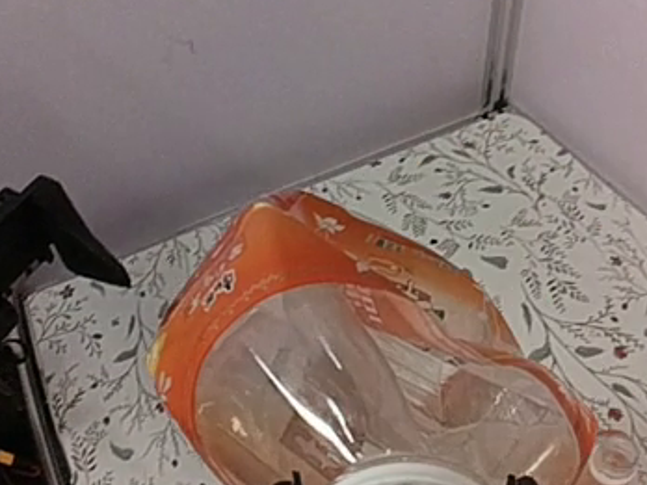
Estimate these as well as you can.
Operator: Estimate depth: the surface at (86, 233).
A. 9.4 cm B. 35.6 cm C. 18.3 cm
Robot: B. 35.6 cm
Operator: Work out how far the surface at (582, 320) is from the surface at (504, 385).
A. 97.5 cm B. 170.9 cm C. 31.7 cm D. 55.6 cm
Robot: D. 55.6 cm
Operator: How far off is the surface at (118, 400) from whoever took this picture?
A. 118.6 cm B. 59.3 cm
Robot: B. 59.3 cm
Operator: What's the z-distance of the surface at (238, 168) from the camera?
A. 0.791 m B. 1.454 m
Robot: A. 0.791 m
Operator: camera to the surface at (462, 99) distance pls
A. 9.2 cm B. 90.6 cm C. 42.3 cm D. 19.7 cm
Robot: B. 90.6 cm
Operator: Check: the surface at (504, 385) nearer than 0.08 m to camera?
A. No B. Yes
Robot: A. No
